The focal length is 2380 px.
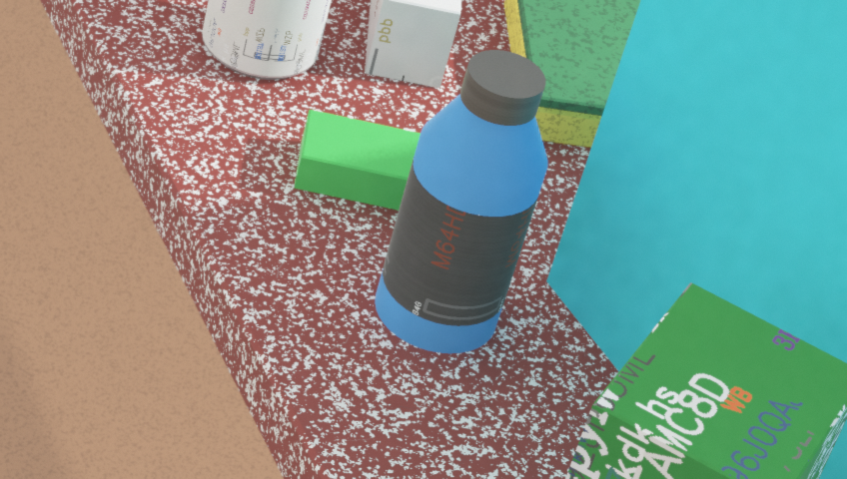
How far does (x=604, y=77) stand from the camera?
1077mm

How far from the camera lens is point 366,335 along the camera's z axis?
0.944 metres

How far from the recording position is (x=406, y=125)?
1.058 meters

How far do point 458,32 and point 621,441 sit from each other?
16.66 inches

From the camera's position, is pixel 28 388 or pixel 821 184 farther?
pixel 28 388

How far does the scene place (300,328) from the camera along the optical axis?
93.9 cm

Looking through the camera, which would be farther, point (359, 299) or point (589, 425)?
point (359, 299)

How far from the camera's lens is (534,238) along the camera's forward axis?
1.017 m

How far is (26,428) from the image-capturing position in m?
2.020

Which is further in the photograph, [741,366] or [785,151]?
[785,151]

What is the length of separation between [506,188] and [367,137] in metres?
0.133

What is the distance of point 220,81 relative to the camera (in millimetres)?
1053

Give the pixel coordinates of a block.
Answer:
(355,160)

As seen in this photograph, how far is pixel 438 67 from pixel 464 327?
0.178 metres

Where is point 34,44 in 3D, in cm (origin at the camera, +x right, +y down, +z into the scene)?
(-39.8, -20.0, 243.9)

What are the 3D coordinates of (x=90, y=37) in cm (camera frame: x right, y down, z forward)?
(-14.8, -9.0, 106.0)

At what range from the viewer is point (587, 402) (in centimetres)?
94.3

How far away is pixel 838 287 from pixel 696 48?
0.109 meters
